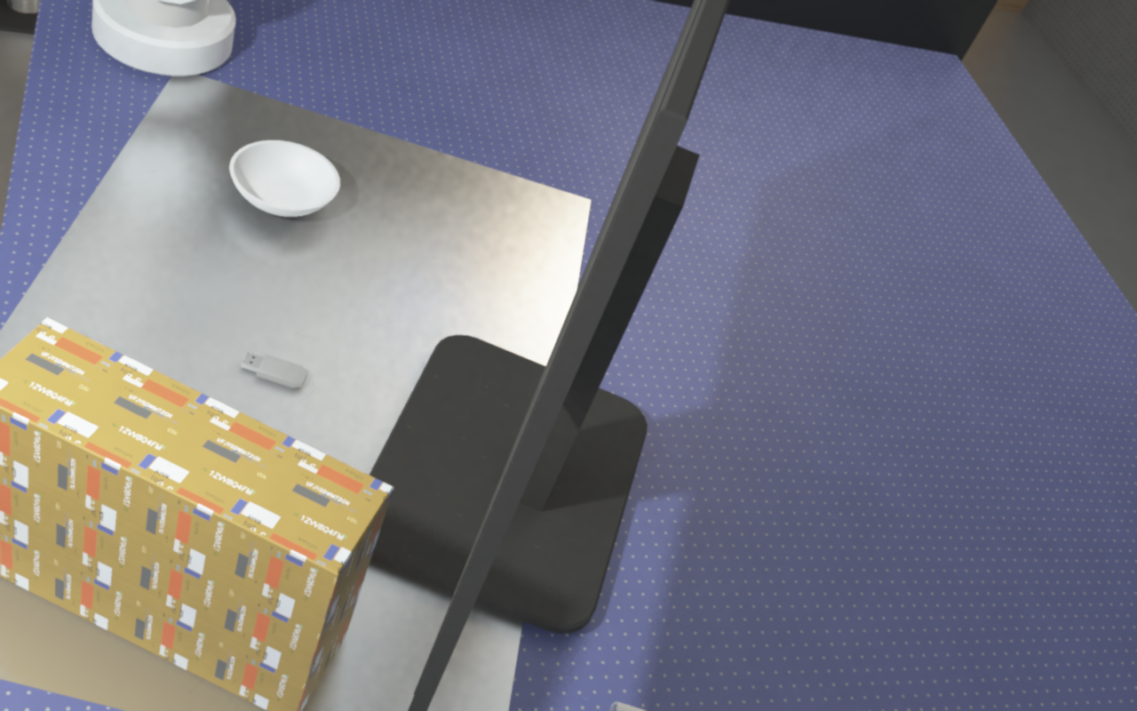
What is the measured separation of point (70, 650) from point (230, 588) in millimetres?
124

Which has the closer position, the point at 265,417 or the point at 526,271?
the point at 265,417

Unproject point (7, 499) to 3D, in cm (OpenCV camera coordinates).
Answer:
(-29.3, 7.5, 64.3)

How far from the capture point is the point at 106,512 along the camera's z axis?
0.621 metres

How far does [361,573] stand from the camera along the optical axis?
670mm

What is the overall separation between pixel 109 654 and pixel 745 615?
1.331 ft

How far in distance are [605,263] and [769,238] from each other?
2.664 ft

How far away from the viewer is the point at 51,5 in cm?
107.8

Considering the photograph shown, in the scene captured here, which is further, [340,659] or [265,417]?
[265,417]

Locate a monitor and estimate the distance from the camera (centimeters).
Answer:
(494, 396), 89.4 centimeters

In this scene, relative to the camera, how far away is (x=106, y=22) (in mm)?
1030

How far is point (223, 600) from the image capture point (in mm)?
634

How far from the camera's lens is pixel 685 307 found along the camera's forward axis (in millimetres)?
1050

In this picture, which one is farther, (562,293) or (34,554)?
(562,293)

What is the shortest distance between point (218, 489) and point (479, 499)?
0.252m

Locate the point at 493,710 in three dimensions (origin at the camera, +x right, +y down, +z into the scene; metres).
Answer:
(-0.044, 0.210, 0.730)

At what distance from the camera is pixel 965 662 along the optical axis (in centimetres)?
86.7

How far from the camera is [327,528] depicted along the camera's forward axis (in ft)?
1.980
